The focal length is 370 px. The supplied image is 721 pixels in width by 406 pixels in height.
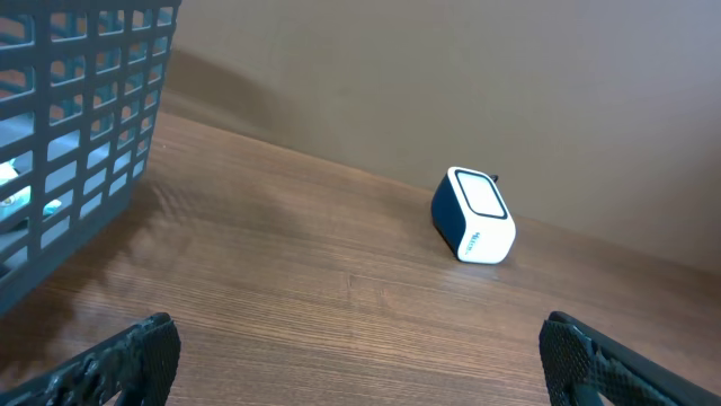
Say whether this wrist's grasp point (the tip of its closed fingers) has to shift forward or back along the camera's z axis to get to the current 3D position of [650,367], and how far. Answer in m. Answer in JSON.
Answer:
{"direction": "back", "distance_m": 0.030}

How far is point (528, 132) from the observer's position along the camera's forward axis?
62.8 centimetres

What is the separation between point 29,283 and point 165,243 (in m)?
0.10

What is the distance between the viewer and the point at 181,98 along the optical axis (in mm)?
573

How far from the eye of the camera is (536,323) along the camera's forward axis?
0.44m

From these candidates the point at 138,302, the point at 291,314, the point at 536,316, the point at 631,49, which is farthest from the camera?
the point at 631,49

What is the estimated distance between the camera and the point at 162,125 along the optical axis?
0.53 meters

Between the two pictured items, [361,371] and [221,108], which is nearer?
[361,371]

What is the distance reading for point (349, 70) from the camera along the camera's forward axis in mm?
562

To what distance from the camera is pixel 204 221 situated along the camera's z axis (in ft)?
1.27

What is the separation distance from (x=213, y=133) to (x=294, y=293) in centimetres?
33.5

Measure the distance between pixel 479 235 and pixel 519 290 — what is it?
0.10 m

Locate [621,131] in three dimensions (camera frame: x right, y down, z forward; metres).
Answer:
(0.454, -0.126, 0.634)

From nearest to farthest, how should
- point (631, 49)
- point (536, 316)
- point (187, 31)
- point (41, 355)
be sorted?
point (41, 355)
point (536, 316)
point (187, 31)
point (631, 49)

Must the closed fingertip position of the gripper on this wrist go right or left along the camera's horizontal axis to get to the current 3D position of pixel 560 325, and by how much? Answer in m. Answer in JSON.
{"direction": "right", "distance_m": 0.048}

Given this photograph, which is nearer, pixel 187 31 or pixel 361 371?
pixel 361 371

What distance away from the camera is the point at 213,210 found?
40.6cm

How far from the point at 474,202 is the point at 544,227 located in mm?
298

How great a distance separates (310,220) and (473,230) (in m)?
0.21

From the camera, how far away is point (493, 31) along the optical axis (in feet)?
1.77

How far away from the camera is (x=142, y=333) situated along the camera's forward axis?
0.08 metres

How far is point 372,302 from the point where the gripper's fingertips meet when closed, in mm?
283

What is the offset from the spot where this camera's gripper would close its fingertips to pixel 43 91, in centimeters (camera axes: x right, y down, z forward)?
(-15.9, -9.0, 8.6)

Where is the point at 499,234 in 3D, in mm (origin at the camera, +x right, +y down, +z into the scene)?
(185, 41, 491)

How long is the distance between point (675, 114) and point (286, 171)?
0.66 m

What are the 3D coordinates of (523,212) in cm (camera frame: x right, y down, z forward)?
(31.7, 1.7, 71.7)

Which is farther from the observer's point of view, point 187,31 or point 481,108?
point 481,108
